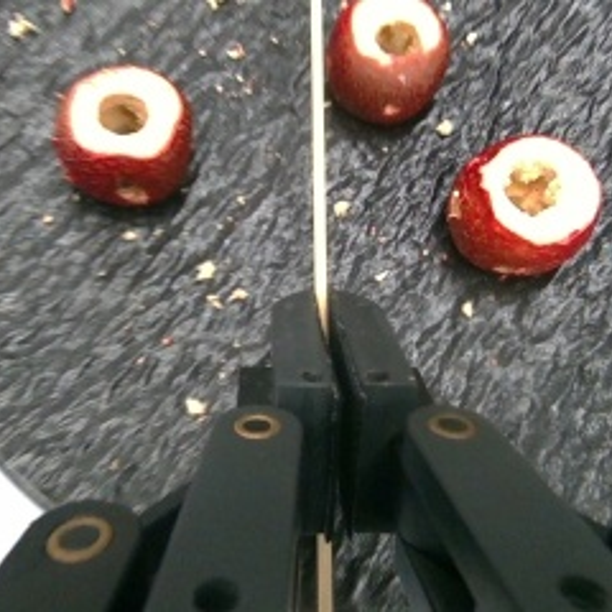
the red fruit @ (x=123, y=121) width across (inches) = 1.1
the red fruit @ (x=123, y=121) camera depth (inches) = 4.9
